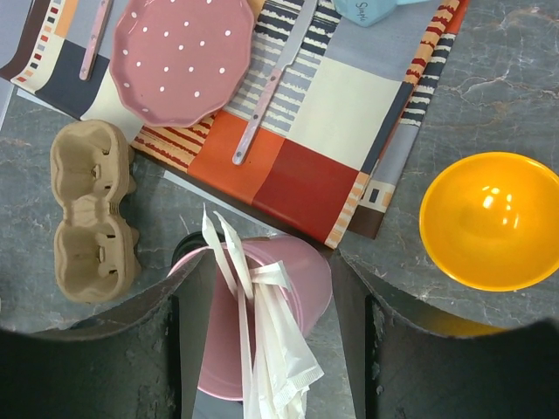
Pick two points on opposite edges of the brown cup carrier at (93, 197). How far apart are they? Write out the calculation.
Real size ≈ 21.0 cm
Edges: (90, 120), (99, 301)
Size in pixels = √((99 - 90)² + (301 - 120)²) = 181 px
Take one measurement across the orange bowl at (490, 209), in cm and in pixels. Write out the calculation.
Real size ≈ 11.0 cm
Edges: (489, 153), (489, 290)
Size in pixels = 290 - 153 = 137 px
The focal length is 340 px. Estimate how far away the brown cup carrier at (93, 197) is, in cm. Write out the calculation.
Distance = focal length · real size / size in pixels = 340 · 21.0 / 181 = 39.4 cm
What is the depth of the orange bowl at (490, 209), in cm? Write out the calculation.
Distance = focal length · real size / size in pixels = 340 · 11.0 / 137 = 27.3 cm
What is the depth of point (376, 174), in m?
0.349
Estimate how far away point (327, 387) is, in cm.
36.5
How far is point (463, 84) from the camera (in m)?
0.332
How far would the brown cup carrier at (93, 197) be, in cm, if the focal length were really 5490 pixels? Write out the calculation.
Distance = focal length · real size / size in pixels = 5490 · 21.0 / 181 = 637.0 cm
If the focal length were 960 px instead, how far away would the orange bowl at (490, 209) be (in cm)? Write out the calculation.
Distance = focal length · real size / size in pixels = 960 · 11.0 / 137 = 77.1 cm
